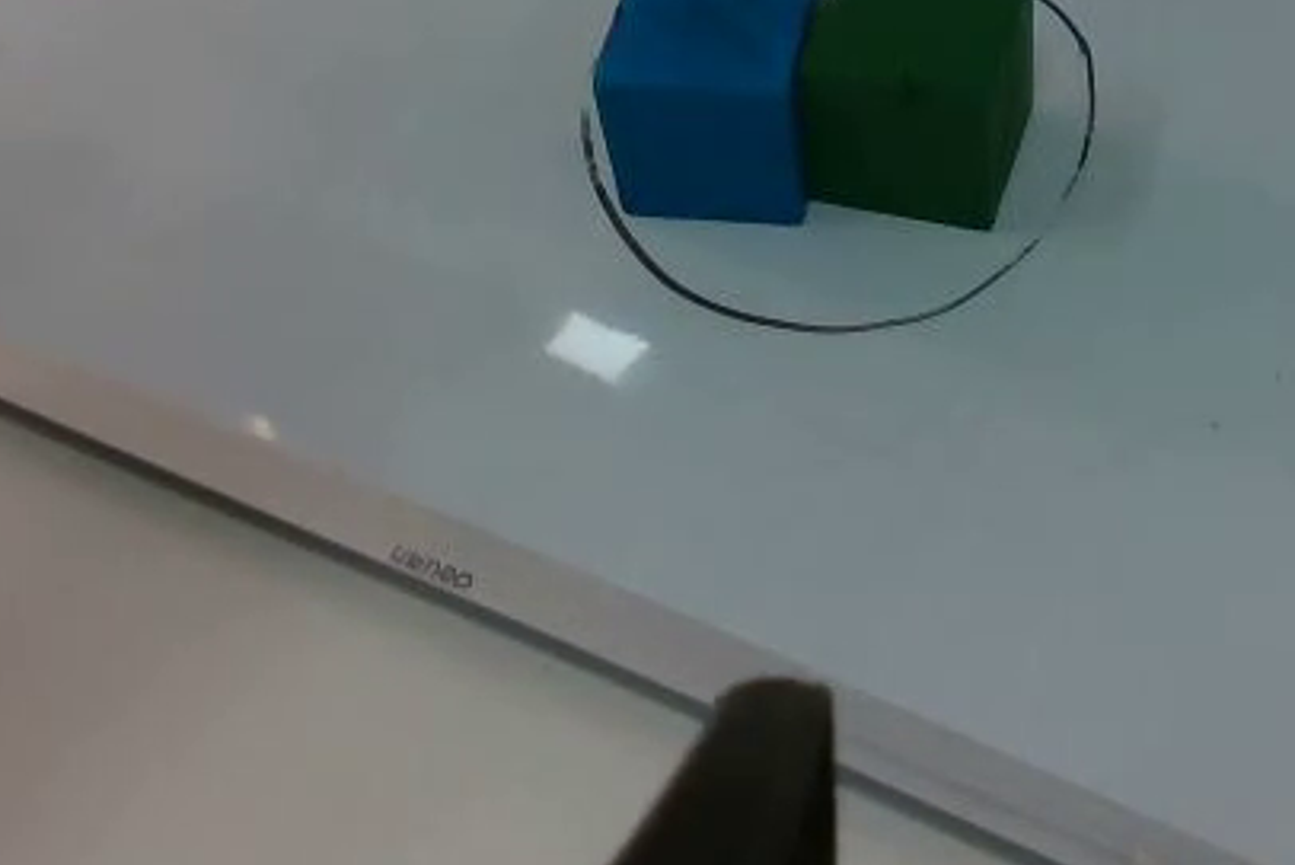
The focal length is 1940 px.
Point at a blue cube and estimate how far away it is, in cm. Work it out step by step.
Location: (696, 75)
Endpoints: (593, 80), (791, 92)
Size in the image = sqrt((791 - 593)^2 + (92 - 80)^2) = 198 px
Physical size ≈ 4.9 cm
Distance = focal length * physical size / size in the image = 1940 * 4.9 / 198 = 48.0 cm
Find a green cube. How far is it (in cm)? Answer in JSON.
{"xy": [913, 68], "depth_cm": 46.6}
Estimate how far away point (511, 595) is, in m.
0.438
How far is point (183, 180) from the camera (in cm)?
53.1
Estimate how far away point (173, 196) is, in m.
0.528
